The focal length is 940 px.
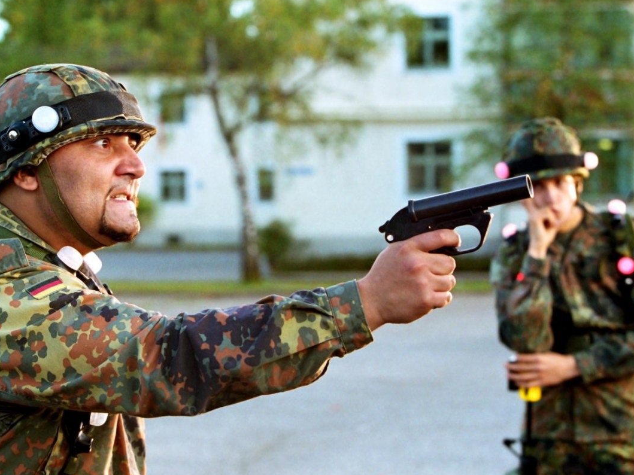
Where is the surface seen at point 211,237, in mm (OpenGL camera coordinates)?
(-3713, -11, -33235)

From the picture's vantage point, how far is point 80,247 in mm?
2312

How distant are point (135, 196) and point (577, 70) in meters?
21.0

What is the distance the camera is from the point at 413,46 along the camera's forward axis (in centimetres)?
2124

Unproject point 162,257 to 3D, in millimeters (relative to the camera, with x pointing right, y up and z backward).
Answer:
(-4934, -641, -30118)

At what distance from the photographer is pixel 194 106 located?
3188 centimetres

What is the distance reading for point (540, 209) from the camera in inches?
152

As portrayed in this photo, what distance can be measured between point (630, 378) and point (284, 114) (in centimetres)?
1679

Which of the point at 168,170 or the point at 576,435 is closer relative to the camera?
the point at 576,435

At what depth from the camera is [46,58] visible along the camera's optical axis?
1926 cm

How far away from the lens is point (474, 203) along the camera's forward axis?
2019 mm

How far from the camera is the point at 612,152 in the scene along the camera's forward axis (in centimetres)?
2546

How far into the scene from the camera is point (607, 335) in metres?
3.75

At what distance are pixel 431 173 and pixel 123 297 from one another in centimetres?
1276

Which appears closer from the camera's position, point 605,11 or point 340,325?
point 340,325

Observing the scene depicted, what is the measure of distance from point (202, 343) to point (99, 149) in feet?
2.03

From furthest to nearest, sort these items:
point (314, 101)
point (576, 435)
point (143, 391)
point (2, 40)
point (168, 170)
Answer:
point (168, 170) > point (314, 101) > point (2, 40) > point (576, 435) > point (143, 391)

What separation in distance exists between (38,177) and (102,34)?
636 inches

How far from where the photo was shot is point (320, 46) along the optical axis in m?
19.1

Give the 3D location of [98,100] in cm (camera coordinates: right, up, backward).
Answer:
(-51, 32, -221)

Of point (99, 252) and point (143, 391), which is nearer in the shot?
point (143, 391)

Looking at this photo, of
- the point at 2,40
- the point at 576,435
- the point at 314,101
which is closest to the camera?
the point at 576,435

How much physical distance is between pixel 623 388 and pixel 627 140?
22486 millimetres
